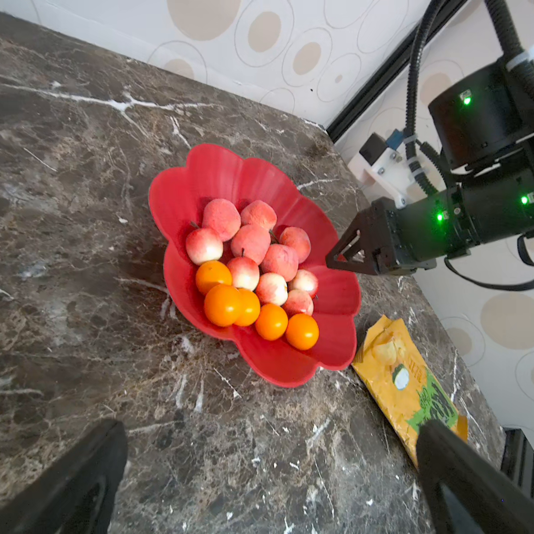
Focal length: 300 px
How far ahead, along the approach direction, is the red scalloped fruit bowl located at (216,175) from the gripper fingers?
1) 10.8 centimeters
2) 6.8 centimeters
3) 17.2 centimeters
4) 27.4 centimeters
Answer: 4)
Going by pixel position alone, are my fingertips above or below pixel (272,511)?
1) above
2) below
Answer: 1)
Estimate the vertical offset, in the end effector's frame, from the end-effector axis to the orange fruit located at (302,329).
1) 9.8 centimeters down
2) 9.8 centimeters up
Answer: 1)
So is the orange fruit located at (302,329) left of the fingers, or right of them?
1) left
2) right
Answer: 2)
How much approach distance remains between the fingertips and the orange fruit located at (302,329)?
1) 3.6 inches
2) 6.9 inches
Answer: 2)
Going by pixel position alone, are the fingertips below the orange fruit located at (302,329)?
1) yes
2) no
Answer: 1)
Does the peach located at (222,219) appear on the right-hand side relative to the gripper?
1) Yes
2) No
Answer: 2)
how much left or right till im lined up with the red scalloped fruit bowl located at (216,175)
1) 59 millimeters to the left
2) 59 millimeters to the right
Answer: 1)
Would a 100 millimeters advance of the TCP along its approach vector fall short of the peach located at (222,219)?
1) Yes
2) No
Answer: 1)
